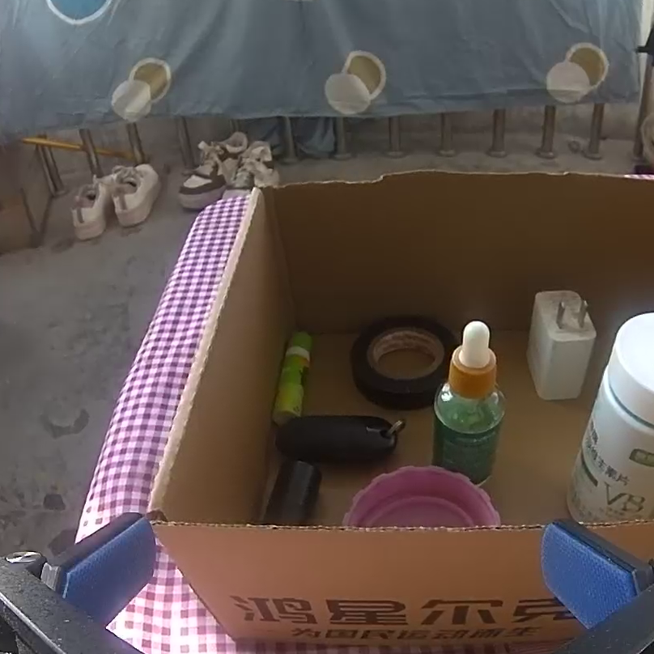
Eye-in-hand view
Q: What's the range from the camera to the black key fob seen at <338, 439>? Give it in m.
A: The black key fob seen at <338, 439> sits about 0.314 m away.
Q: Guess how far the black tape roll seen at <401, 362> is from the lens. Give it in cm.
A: The depth is 36.1 cm.
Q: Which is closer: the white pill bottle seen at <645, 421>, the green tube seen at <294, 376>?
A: The white pill bottle is closer to the camera.
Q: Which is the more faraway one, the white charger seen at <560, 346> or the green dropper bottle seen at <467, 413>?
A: The farther one is the white charger.
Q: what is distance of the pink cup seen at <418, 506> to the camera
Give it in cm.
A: It's roughly 28.5 cm from the lens.
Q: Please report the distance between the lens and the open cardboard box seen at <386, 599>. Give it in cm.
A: I'd say 20.4 cm.
